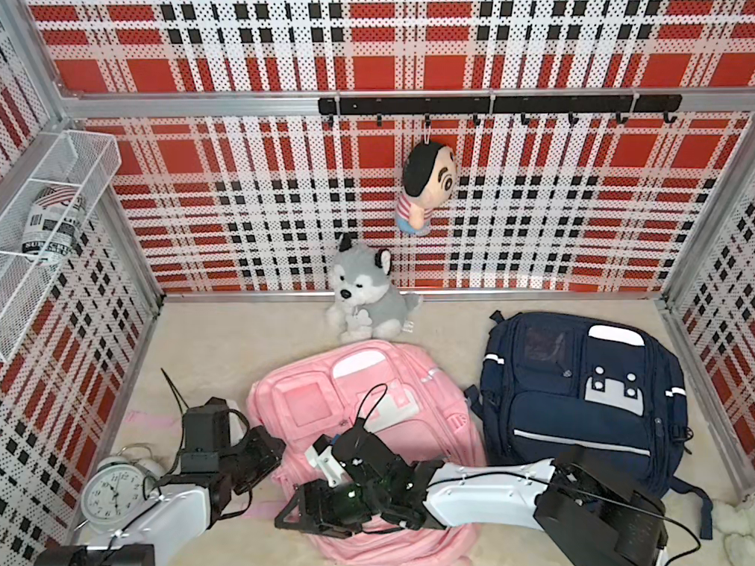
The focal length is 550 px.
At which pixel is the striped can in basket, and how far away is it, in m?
(52, 227), 0.748 m
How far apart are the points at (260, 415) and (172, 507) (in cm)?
36.8
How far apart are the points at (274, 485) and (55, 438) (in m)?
0.39
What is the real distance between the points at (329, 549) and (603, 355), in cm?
63.5
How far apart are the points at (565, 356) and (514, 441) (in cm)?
23.7
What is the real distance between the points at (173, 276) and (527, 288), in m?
0.81
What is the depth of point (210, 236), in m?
1.16
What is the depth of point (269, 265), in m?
1.24
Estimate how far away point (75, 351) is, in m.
0.98
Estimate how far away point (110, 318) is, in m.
1.11
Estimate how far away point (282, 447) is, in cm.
90.4
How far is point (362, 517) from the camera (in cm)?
76.3
